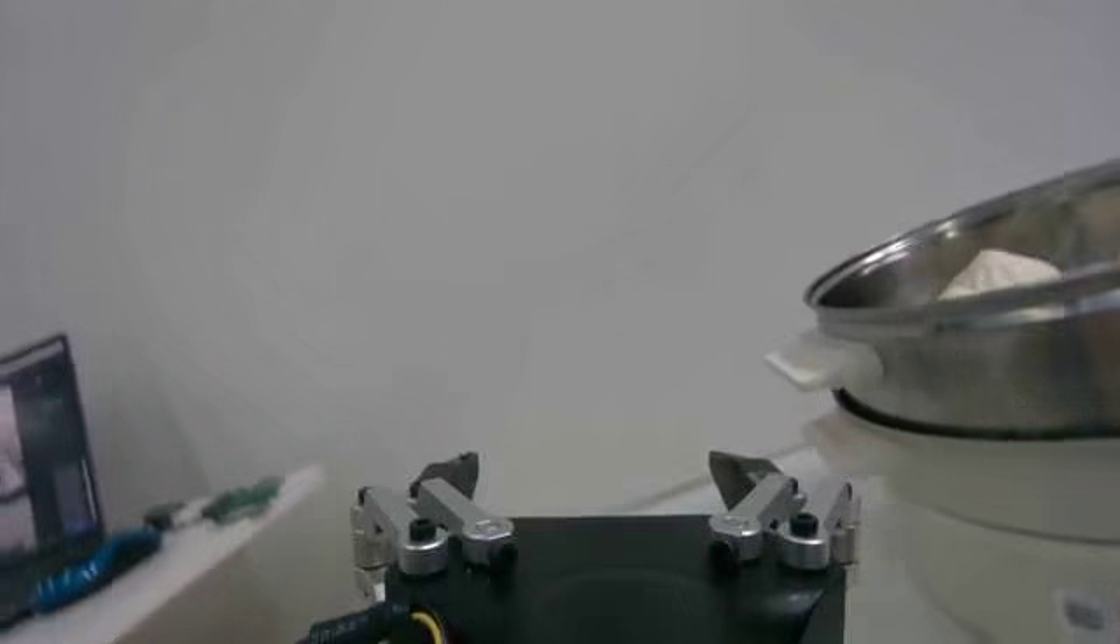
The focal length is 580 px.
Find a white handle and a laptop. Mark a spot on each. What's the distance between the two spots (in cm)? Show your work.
White handle: pixel (823, 363), depth ≈ 33.4 cm
Laptop: pixel (53, 531), depth ≈ 62.3 cm
Gap across the image ≈ 73.9 cm
Depth gap = 62.3 − 33.4 = 28.9 cm
Distance = √(gap across the image² + depth gap²) = √(73.9² + 28.9²) = 79.3 cm
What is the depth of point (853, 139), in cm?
63.5
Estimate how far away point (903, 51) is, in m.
0.621
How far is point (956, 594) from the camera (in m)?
0.342
